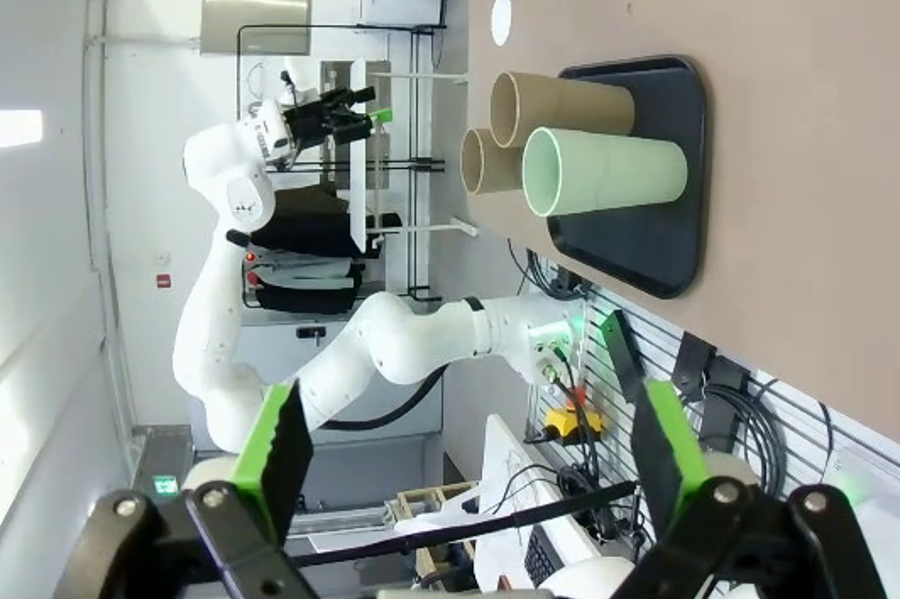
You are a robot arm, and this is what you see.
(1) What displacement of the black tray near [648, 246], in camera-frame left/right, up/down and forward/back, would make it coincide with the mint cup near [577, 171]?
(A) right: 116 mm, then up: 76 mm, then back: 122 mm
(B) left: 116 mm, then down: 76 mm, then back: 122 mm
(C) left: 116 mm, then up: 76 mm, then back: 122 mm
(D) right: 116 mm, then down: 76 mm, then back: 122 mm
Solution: C
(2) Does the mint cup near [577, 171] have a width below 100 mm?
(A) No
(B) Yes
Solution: B
